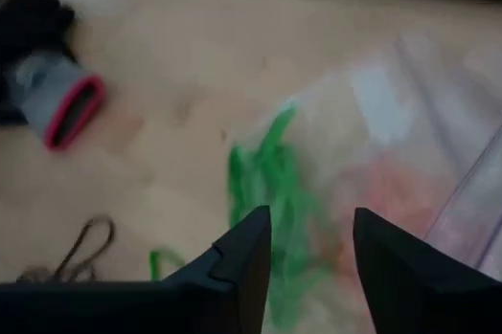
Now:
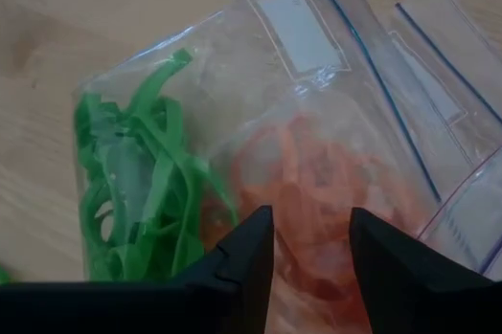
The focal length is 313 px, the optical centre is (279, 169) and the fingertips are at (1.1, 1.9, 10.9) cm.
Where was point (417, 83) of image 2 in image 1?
[467, 125]
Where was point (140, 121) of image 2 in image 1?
[266, 164]
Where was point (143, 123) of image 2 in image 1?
[268, 166]
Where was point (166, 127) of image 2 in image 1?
[284, 168]
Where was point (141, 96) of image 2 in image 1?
[267, 144]
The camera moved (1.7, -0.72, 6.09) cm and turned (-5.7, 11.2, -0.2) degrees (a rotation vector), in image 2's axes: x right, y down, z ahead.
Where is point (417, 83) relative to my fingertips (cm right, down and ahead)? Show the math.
Same point in image 1: (467, 125)
Lens distortion: small, but the parallax is too slight for a reliable depth
Depth: about 14.7 cm
Right of the camera = (x - centre x) * depth / focal length = (417 - 279) * 14.7 / 313 = 6.5 cm
Down from the camera = (y - centre y) * depth / focal length = (83 - 169) * 14.7 / 313 = -4.0 cm
Offset = (right, down, depth) - fingertips = (6.5, -4.0, 14.7) - (1.1, 1.9, 10.9) = (5.4, -5.9, 3.8) cm
Between the fingers? no
